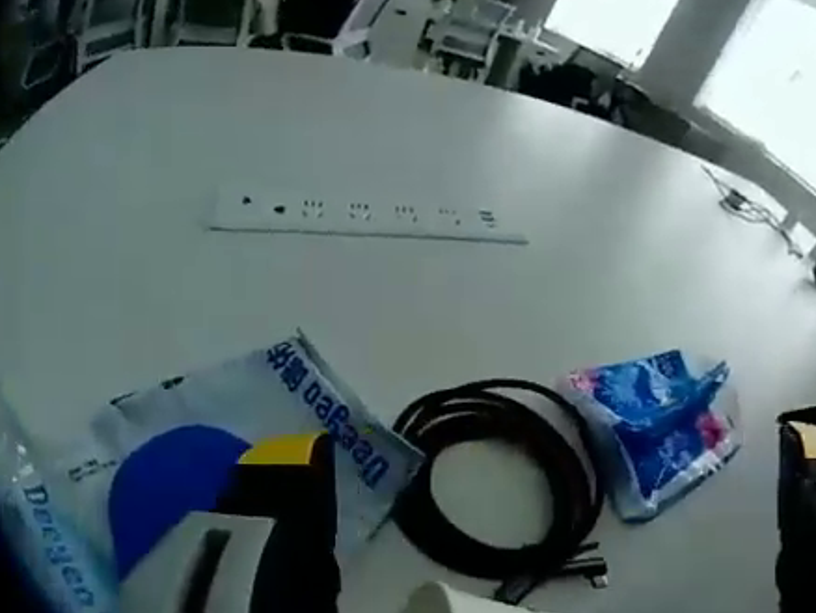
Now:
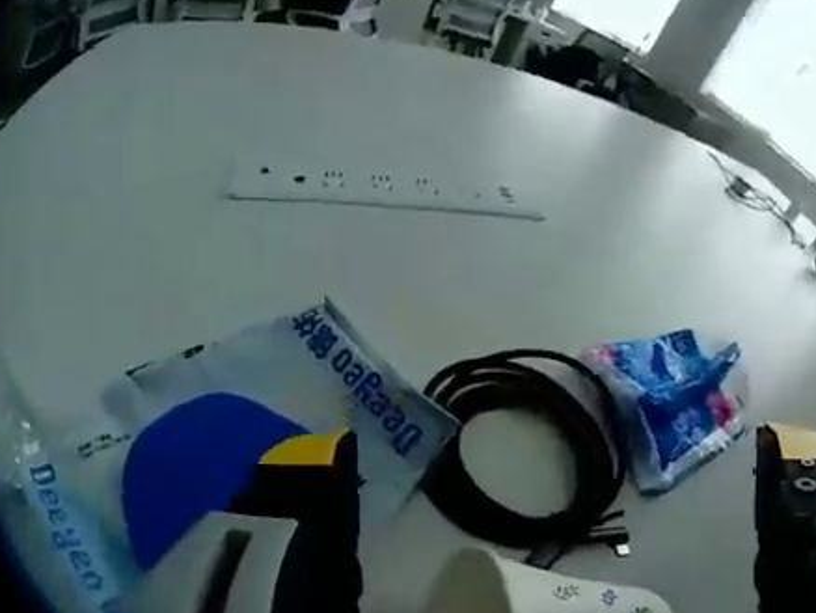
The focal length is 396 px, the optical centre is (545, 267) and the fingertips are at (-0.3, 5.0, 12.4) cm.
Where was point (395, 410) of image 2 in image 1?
[364, 443]
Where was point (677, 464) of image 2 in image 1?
[661, 492]
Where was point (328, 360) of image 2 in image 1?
[300, 393]
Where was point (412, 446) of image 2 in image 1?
[380, 478]
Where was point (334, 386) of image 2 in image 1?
[306, 418]
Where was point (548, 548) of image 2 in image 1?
[520, 581]
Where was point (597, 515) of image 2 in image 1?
[572, 546]
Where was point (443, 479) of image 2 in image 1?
[412, 511]
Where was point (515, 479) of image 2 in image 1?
[488, 511]
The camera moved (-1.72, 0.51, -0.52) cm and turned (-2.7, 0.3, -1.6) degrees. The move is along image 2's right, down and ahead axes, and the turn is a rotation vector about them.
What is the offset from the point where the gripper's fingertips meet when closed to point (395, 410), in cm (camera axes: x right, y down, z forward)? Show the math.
In image 1: (364, 443)
Lens distortion: too large to triangulate
Depth by eye ≈ 16.0 cm
Right of the camera ≈ -6.7 cm
Down from the camera ≈ 6.4 cm
From the fingertips = (right, down, depth) - fingertips = (-6.7, 6.4, 16.0) - (-0.3, 5.0, 12.4) = (-6.4, 1.4, 3.6) cm
Would closing now pinch that exact spot? no
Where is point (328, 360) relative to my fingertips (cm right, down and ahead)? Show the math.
In image 1: (300, 393)
Lens distortion: too large to triangulate
Depth by eye ≈ 16.7 cm
Right of the camera ≈ -10.5 cm
Down from the camera ≈ 4.5 cm
From the fingertips = (right, down, depth) - fingertips = (-10.5, 4.5, 16.7) - (-0.3, 5.0, 12.4) = (-10.2, -0.5, 4.3) cm
Would closing now pinch that exact spot? no
